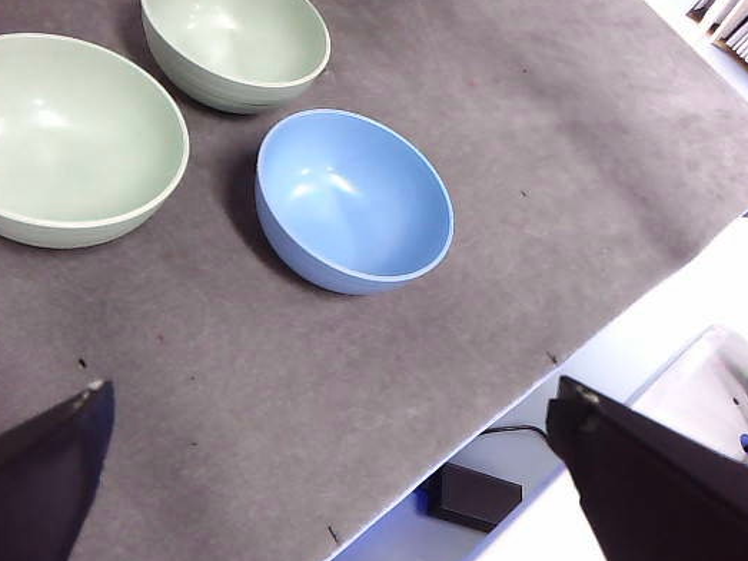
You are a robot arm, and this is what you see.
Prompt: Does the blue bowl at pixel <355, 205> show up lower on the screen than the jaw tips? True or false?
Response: False.

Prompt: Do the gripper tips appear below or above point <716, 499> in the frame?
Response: Above.

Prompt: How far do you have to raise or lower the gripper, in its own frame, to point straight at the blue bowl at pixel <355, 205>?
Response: Down by 51 mm.

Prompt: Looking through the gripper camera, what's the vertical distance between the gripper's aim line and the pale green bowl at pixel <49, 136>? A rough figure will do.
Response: Up by 8 mm.

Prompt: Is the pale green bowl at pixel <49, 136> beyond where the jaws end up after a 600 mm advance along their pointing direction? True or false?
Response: False.

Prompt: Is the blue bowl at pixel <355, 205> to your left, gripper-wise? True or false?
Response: False.

